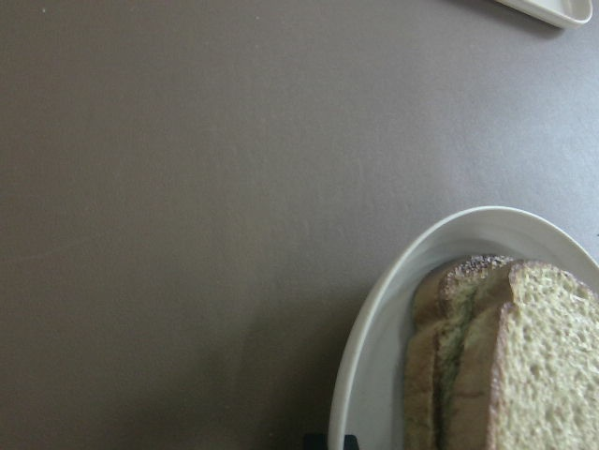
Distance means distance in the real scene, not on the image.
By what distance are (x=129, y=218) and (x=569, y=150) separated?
30.2 cm

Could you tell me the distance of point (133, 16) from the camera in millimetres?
203

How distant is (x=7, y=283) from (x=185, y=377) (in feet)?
0.232

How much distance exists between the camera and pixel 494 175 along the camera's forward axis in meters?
0.272

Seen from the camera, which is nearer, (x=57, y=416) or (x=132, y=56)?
(x=57, y=416)

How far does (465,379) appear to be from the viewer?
15.0 centimetres

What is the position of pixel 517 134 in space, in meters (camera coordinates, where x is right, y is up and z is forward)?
(0.147, 0.063, 0.294)

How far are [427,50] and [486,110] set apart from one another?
2.19 inches

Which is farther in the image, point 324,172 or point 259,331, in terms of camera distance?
point 324,172

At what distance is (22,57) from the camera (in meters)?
0.177

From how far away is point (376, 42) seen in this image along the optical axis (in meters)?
0.266

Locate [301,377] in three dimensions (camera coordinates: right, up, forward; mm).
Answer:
(1, -62, 181)

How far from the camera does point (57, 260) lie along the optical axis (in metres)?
0.160

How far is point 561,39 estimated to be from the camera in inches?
14.05

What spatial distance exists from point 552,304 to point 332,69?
0.529ft

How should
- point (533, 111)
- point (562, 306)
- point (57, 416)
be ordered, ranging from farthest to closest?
point (533, 111) → point (562, 306) → point (57, 416)

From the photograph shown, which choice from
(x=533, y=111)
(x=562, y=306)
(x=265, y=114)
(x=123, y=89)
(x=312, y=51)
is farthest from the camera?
(x=533, y=111)

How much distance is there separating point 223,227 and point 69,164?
65 millimetres

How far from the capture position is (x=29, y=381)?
146 millimetres

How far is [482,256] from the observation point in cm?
18.2

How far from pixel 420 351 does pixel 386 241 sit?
0.065m

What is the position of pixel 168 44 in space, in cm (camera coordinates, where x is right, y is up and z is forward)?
(-6.3, 8.7, 20.7)
